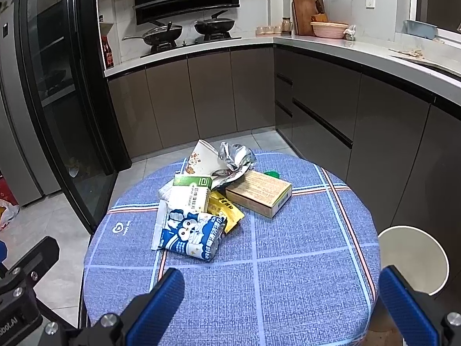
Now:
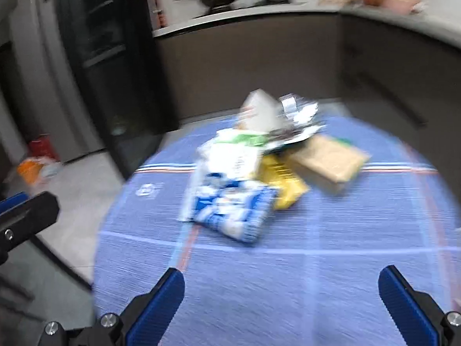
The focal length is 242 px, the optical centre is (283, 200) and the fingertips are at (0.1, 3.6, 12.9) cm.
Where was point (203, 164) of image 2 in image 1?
[165, 203]
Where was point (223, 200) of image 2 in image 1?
[184, 230]
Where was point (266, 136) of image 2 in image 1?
[210, 177]
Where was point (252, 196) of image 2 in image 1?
[205, 224]
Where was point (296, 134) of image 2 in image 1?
[233, 173]
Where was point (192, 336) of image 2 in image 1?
[175, 332]
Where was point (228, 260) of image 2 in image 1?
[194, 274]
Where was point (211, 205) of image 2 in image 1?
[175, 234]
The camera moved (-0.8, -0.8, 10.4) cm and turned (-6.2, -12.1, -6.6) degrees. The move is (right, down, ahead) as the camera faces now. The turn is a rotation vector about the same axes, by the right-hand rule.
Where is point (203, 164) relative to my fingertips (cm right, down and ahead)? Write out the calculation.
Match in image 1: (165, 203)
Lens distortion: too large to triangulate
Depth ≈ 33.2 cm
Right of the camera ≈ -11.5 cm
Down from the camera ≈ -5.3 cm
From the fingertips = (right, down, depth) - fingertips = (-11.5, -5.3, 33.2) - (0.1, 3.6, 12.9) = (-11.6, -8.9, 20.3) cm
Between the fingers? no
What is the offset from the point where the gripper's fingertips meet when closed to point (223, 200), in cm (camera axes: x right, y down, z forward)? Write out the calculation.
Match in image 1: (184, 230)
Lens distortion: too large to triangulate
Depth ≈ 30.8 cm
Right of the camera ≈ -7.8 cm
Down from the camera ≈ -0.1 cm
From the fingertips = (right, down, depth) - fingertips = (-7.8, -0.1, 30.8) - (0.1, 3.6, 12.9) = (-7.9, -3.7, 17.9) cm
Between the fingers? no
